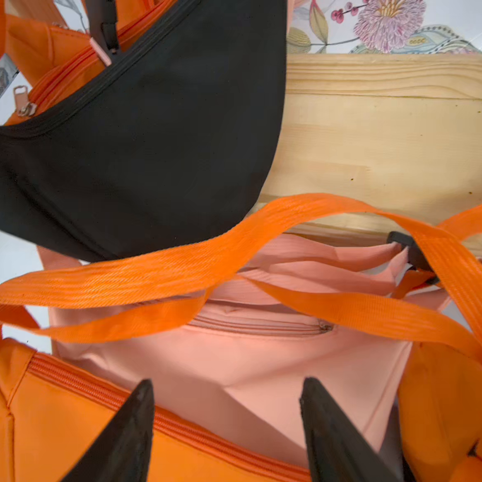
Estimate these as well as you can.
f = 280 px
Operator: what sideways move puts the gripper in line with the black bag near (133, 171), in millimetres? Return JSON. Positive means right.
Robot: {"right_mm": -66}
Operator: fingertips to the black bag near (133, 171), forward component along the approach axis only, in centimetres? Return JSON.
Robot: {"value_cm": 12.6}
